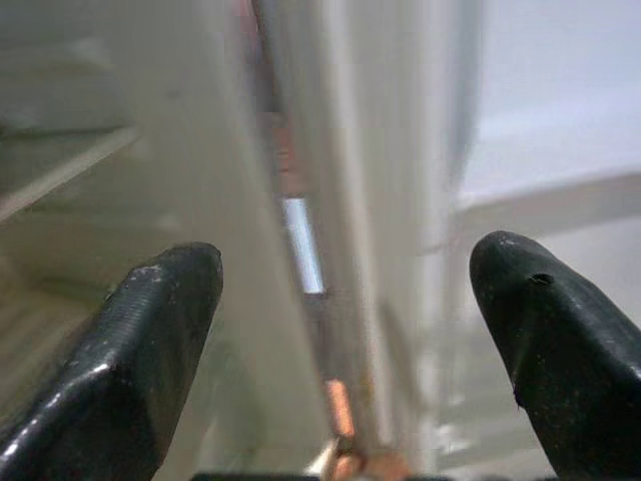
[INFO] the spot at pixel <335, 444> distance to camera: 509 mm
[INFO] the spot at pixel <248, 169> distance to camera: 283 mm
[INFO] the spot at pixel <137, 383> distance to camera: 61 mm
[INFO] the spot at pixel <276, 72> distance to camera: 240 mm
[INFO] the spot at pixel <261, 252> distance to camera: 331 mm
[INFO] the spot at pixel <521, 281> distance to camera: 78 mm
